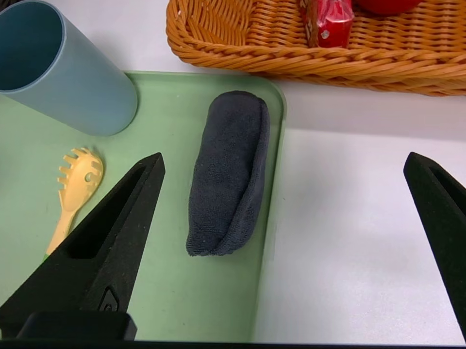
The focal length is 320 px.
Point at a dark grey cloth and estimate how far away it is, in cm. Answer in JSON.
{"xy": [230, 164], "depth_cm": 22.7}
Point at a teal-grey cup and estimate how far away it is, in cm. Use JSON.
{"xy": [71, 87], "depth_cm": 22.3}
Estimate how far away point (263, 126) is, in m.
0.24
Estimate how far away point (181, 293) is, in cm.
26.1
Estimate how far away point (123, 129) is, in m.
0.30
